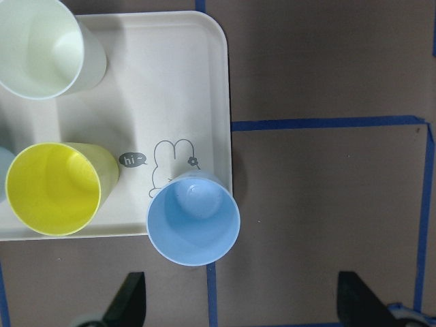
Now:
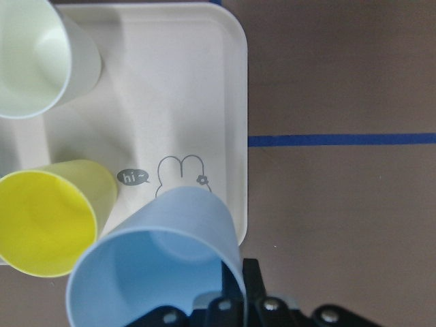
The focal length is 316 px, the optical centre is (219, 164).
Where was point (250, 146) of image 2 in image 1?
[233, 130]
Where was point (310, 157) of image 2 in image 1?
[286, 139]
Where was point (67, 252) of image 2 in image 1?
[75, 217]
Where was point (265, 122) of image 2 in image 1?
[245, 110]
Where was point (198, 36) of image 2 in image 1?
[187, 38]
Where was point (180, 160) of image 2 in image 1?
[173, 144]
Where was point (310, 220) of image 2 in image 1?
[288, 196]
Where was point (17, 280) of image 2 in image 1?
[29, 255]
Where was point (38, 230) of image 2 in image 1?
[51, 200]
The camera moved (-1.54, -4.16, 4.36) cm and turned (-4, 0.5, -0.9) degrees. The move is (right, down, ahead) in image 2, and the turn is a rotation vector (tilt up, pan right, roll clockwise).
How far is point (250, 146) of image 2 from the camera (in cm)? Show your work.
In image 1: (233, 130)
Lens distortion: small
With the camera's turn undone = (233, 130) rotated by (4, -0.5, 0.9) degrees = (231, 108)
Disparity in y = 108 - 146 = -38 px
Pixels from centre = 108 - 164 = -56 px
Depth = (focal length * move down - pixels from centre * move ahead) / disparity = (316 * (-4.16) - (-56) * 4.36) / (-38) = (-1314.56 - (-244.16)) / (-38) = -1070.4 / (-38) = 28.2 cm
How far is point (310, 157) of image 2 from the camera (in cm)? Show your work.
In image 1: (286, 139)
Lens distortion: small
With the camera's turn undone = (286, 139) rotated by (4, -0.5, 0.9) degrees = (284, 118)
Disparity in y = 118 - 157 = -39 px
Pixels from centre = 118 - 164 = -46 px
Depth = (focal length * move down - pixels from centre * move ahead) / disparity = (316 * (-4.16) - (-46) * 4.36) / (-39) = (-1314.56 - (-200.56)) / (-39) = -1114 / (-39) = 28.6 cm
